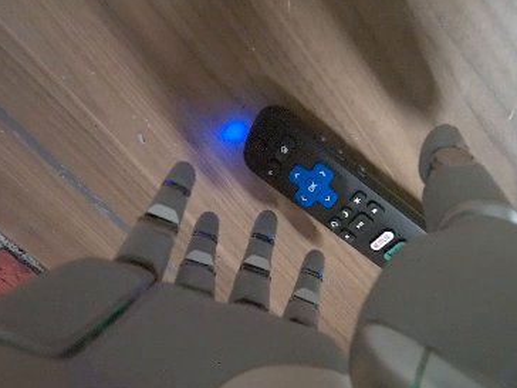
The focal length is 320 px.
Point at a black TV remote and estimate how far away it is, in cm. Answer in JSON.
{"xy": [307, 168], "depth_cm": 16.6}
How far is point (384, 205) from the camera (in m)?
0.164
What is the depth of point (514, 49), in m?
0.120
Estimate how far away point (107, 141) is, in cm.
23.9
